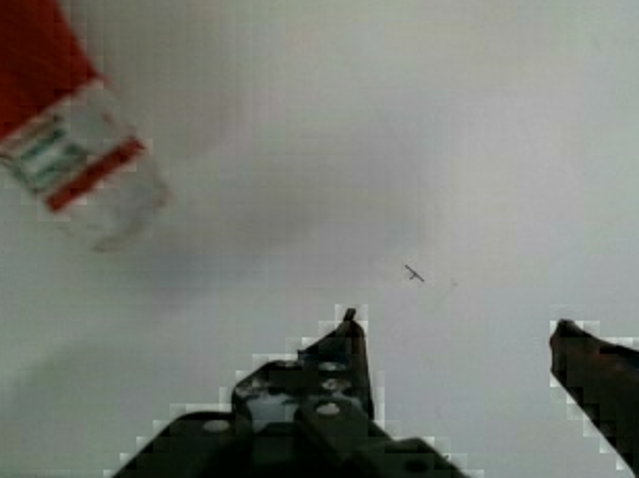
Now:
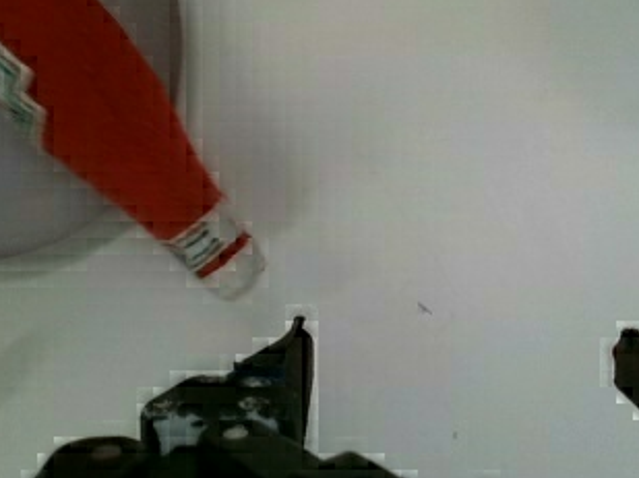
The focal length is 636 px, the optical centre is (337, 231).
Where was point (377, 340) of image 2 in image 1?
out of view
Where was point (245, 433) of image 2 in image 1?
on the gripper
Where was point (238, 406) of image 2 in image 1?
on the gripper
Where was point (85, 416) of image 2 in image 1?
out of view
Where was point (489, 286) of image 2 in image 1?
hidden
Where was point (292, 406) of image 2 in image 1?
on the gripper
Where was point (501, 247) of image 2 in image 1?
out of view
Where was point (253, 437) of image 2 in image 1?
on the gripper
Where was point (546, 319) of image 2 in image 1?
out of view
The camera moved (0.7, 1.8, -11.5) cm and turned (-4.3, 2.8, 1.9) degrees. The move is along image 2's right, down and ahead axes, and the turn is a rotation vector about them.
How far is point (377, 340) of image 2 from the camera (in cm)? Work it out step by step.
Match in image 1: out of view, so can't triangulate
Depth ≈ 31.1 cm
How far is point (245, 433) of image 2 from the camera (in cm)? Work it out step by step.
Match in image 1: it moves with the camera, so can't triangulate
Depth ≈ 10.0 cm
